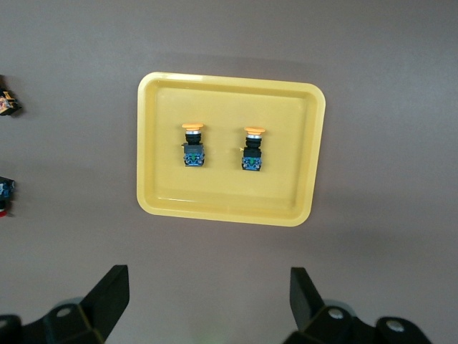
Side to side, the width of the yellow tray at pixel x=220, y=191 is about 33 cm.
From the look of it, the yellow tray at pixel x=220, y=191 is 55 cm from the camera.
